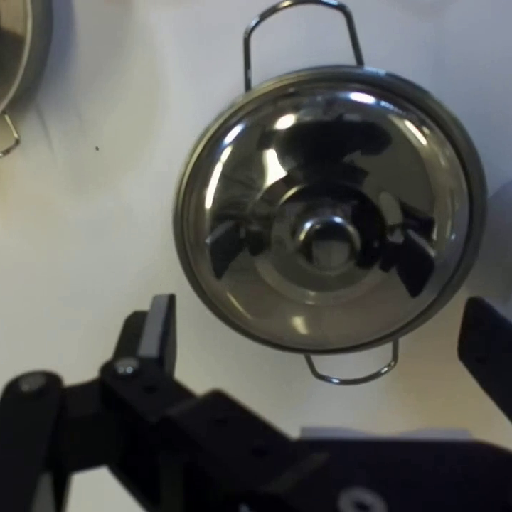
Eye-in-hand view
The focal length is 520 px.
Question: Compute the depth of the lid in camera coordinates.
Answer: approx. 14.8 cm

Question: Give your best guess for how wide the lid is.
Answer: approx. 9.1 cm

